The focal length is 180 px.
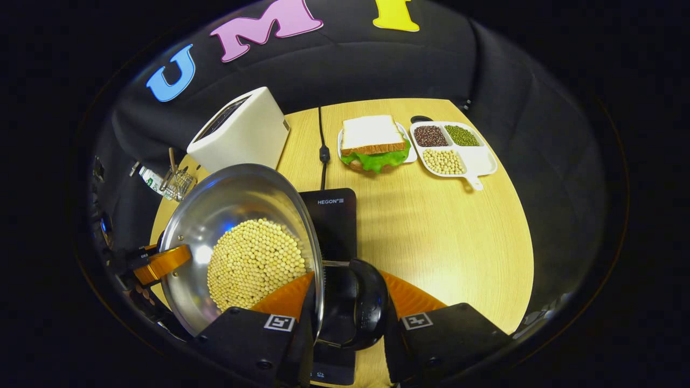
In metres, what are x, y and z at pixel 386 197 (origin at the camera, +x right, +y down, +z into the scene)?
(0.060, -0.001, 0.253)

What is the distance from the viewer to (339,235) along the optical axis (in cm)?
19.1

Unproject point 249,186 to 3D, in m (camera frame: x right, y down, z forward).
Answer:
(-0.115, -0.017, 0.186)

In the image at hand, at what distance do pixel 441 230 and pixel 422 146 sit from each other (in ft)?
0.55

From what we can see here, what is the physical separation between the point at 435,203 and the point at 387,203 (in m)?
0.07

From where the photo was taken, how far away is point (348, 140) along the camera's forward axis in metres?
0.27

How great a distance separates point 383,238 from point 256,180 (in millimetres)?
176

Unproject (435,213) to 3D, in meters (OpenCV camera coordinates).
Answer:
(0.127, 0.024, 0.222)

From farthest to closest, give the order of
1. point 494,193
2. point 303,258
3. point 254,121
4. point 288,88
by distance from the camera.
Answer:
point 288,88 > point 254,121 > point 494,193 > point 303,258

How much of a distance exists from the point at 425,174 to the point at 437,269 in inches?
6.55

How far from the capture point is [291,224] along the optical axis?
0.18 metres

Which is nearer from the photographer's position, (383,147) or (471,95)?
(383,147)

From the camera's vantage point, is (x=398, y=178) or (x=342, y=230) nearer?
(x=342, y=230)

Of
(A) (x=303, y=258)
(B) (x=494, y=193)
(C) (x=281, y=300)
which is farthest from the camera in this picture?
(B) (x=494, y=193)

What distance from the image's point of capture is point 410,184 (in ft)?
0.84

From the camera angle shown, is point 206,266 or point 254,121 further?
point 254,121

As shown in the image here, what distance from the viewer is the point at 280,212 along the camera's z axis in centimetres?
18.9

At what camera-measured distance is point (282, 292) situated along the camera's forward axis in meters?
0.10

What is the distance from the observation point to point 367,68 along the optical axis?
0.43 meters

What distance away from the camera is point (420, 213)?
0.746 ft

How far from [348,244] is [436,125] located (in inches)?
12.45

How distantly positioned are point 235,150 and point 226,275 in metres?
0.21

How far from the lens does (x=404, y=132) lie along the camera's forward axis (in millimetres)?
301
